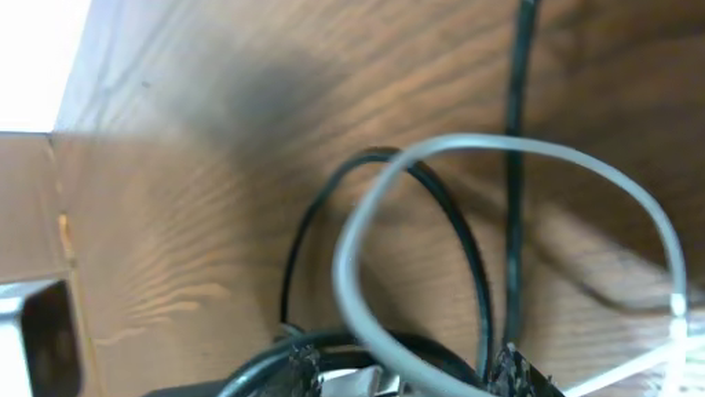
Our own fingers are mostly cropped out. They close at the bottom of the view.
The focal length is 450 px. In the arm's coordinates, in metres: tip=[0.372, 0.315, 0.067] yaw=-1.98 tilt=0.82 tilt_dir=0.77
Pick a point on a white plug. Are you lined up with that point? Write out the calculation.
White plug: pixel (373, 389)
Spot straight below the gripper: (552, 316)
Error right in the image ~ -0.033 m
Error up in the image ~ -0.020 m
Image right, in the arm's axes = (cos(yaw), sin(yaw)) = (cos(-1.98), sin(-1.98)) = (-0.398, -0.917)
Image up, in the arm's axes = (-sin(yaw), cos(yaw)) = (0.917, -0.398)
Move = error right * image right + error up * image up = -0.033 * (-0.398, -0.917) + (-0.020) * (0.917, -0.398) = (-0.005, 0.038) m
Target = tip + move = (0.372, 0.315) + (-0.005, 0.038) = (0.367, 0.353) m
Length of the move = sqrt((-0.005)**2 + 0.038**2) = 0.038 m
Lined up (within 0.02 m)? 0.038 >= 0.02, so no
